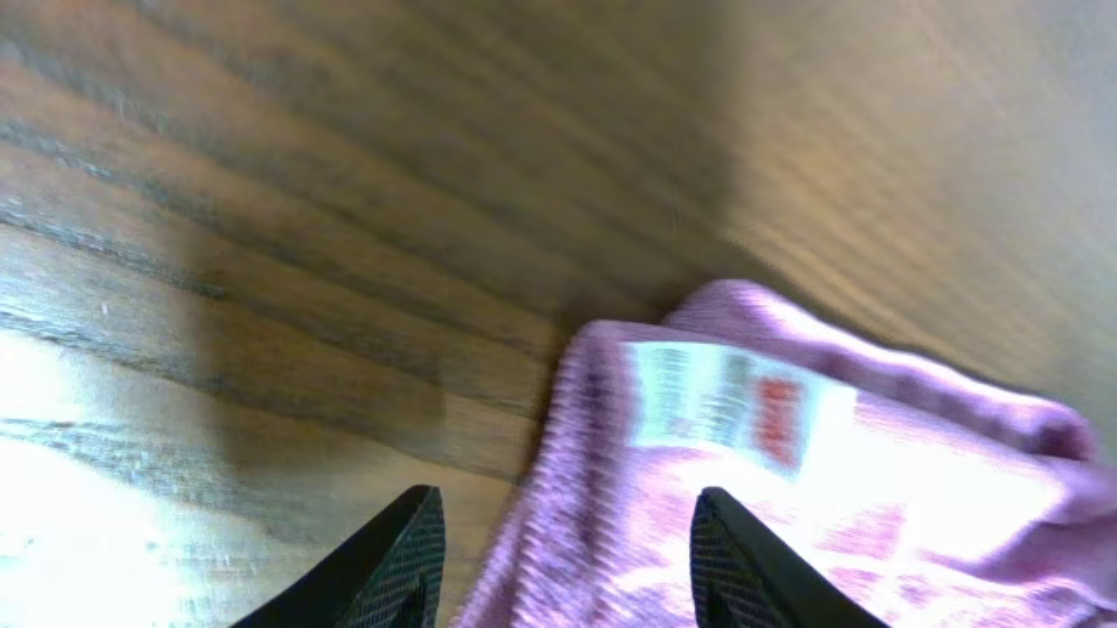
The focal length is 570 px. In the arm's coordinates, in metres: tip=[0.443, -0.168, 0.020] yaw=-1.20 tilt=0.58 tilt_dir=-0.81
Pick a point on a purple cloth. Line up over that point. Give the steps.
Purple cloth: at (1018, 560)
Spot straight below the gripper: (487, 447)
Gap right in the picture ≈ 0.230 m
Gap up in the picture ≈ -0.100 m
Picture right, in the arm's axes = (cos(yaw), sin(yaw)) = (cos(-1.20), sin(-1.20)) = (0.362, -0.932)
Picture up, in the arm's axes = (-sin(yaw), cos(yaw)) = (0.932, 0.362)
Move = gap right × picture right + gap up × picture up = 0.230 × (0.362, -0.932) + (-0.100) × (0.932, 0.362) = (-0.010, -0.251) m
Goal = tip + move = (0.443, -0.168) + (-0.010, -0.251) = (0.433, -0.419) m
Length of the move = √((-0.010)² + (-0.251)²) = 0.251 m
Lined up before the move (within 0.02 m)? 0.251 ≥ 0.02, so no
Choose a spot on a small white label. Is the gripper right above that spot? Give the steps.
Small white label: at (700, 389)
Spot straight below the gripper: (487, 447)
Gap right in the picture ≈ 0.049 m
Gap up in the picture ≈ 0.007 m
Picture right, in the arm's axes = (cos(yaw), sin(yaw)) = (cos(-1.20), sin(-1.20)) = (0.362, -0.932)
Picture up, in the arm's axes = (-sin(yaw), cos(yaw)) = (0.932, 0.362)
Move = gap right × picture right + gap up × picture up = 0.049 × (0.362, -0.932) + 0.007 × (0.932, 0.362) = (0.024, -0.043) m
Goal = tip + move = (0.443, -0.168) + (0.024, -0.043) = (0.467, -0.211) m
Length of the move = √(0.024² + (-0.043)²) = 0.049 m
Lined up (within 0.02 m)? 0.049 ≥ 0.02, so no
